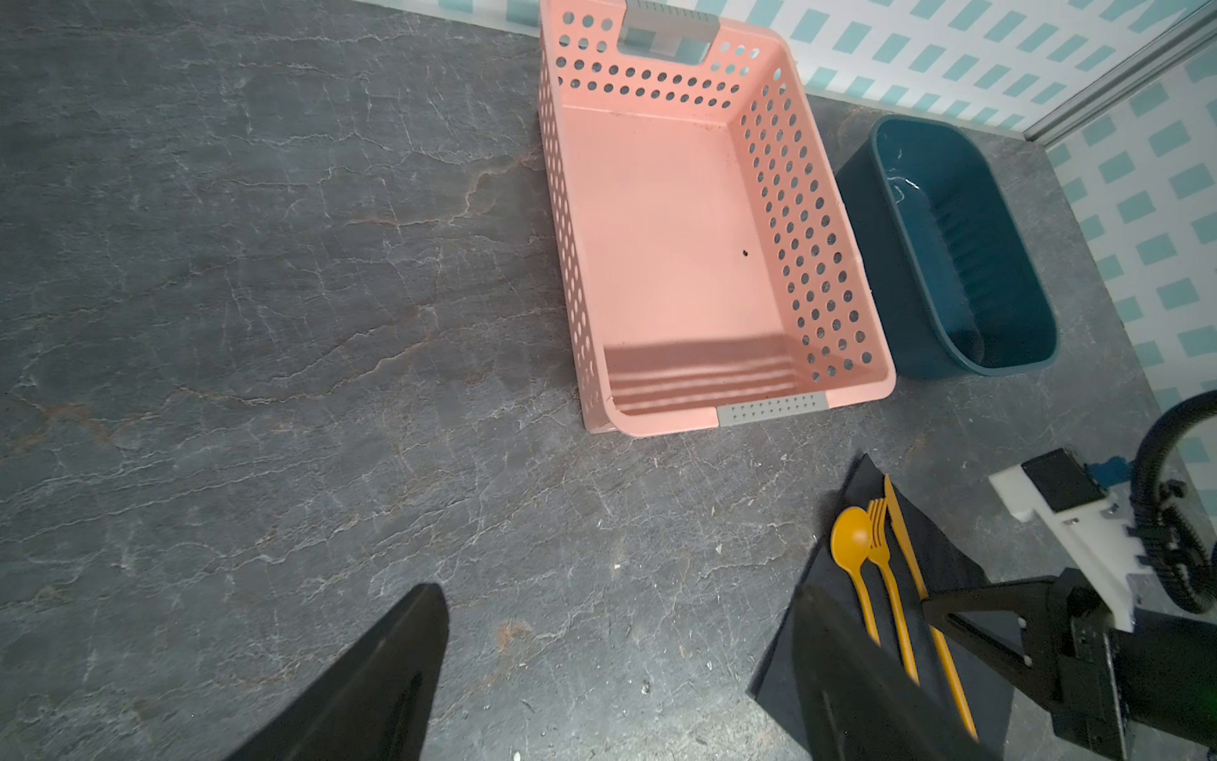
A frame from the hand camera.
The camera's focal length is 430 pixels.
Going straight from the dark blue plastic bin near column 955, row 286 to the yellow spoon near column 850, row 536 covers 31 centimetres.
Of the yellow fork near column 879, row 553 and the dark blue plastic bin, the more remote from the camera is the dark blue plastic bin.
